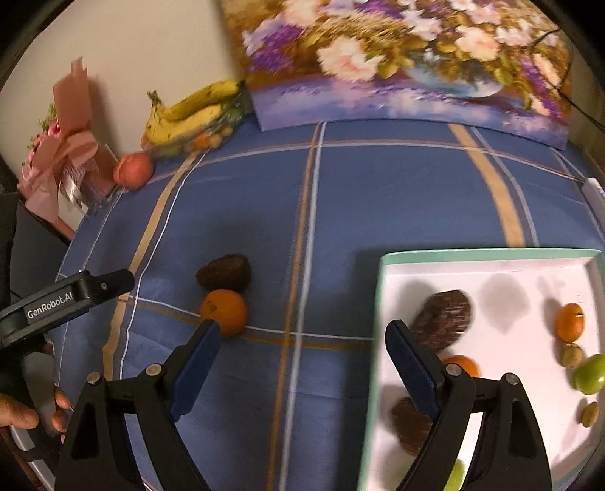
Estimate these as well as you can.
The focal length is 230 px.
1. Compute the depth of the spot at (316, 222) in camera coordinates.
I'd estimate 0.213 meters.
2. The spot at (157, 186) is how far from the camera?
I'd say 0.338 meters.
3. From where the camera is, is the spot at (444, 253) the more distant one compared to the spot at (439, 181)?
No.
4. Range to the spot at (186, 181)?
I'd estimate 0.310 meters.
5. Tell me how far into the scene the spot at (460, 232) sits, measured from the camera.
0.171 meters from the camera.
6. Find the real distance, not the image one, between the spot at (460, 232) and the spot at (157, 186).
~0.443 meters
